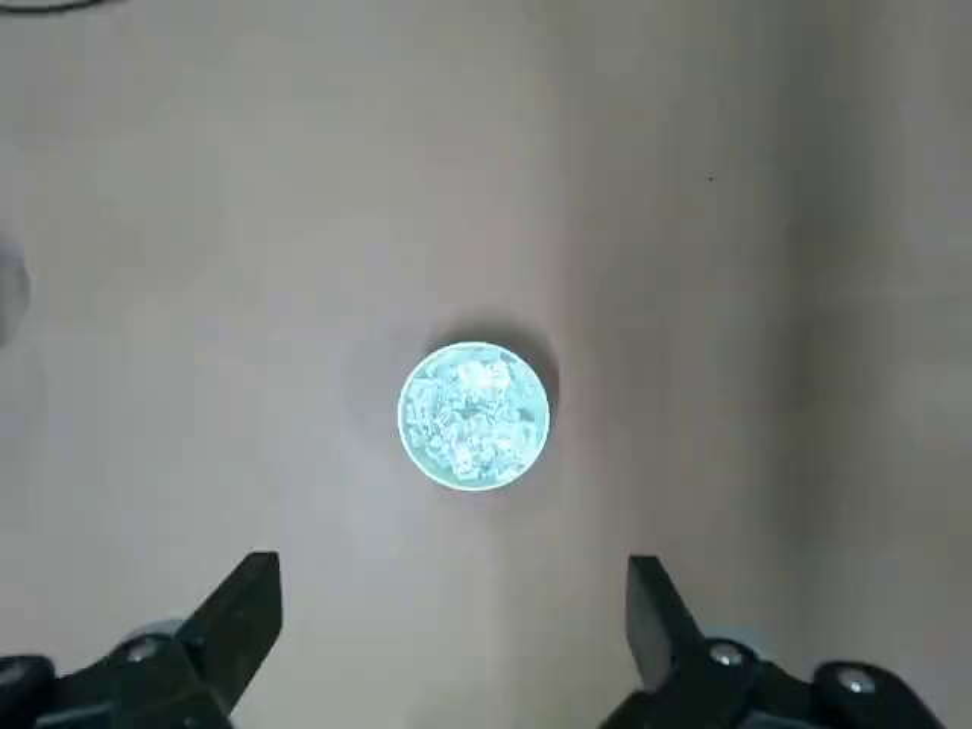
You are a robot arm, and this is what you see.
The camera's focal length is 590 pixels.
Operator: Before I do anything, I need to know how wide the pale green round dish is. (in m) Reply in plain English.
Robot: My estimate is 0.136 m.
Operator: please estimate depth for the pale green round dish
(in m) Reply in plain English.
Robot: Looks like 0.537 m.
